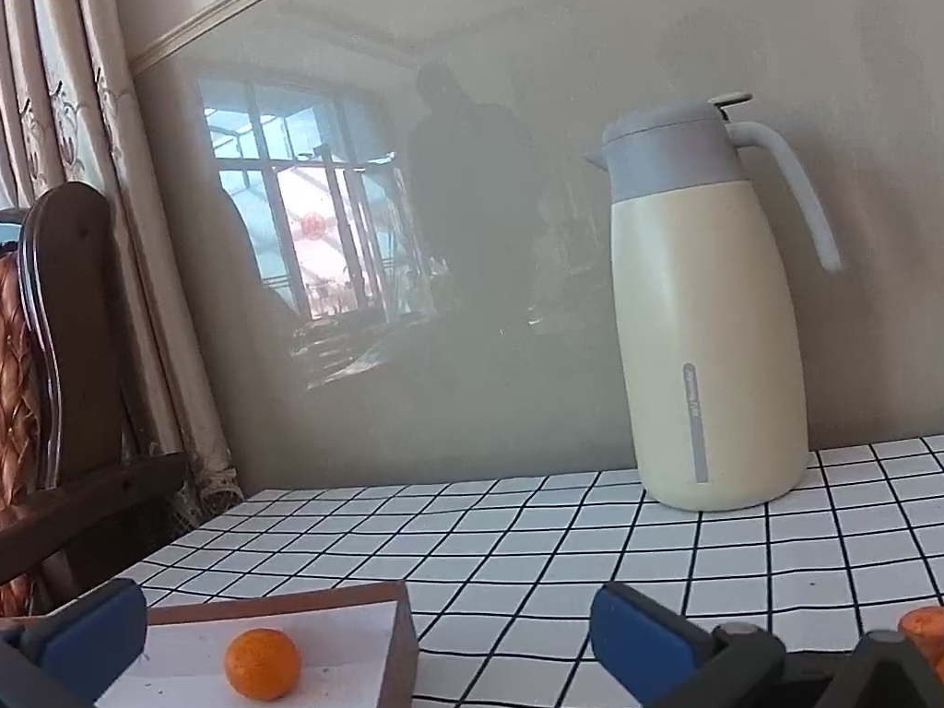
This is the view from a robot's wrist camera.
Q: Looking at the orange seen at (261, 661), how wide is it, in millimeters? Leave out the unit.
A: 38
